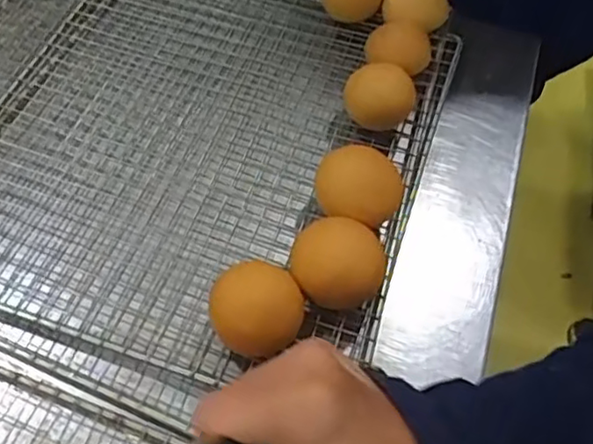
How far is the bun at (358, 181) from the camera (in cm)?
58.8
